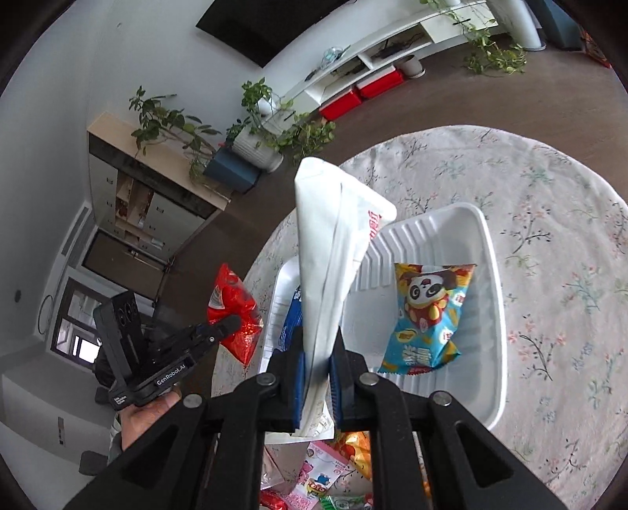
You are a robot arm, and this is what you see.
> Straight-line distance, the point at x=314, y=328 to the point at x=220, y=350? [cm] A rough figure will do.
Somewhere around 43 centimetres.
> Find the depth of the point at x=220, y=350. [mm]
Estimated at 457 millimetres.
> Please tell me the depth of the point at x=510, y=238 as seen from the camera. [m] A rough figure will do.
The point at x=510, y=238 sits about 0.17 metres away.
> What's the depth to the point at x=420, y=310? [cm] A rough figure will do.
17 centimetres from the camera.
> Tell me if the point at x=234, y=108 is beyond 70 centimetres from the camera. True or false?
True.
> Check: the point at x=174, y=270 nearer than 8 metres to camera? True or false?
True.
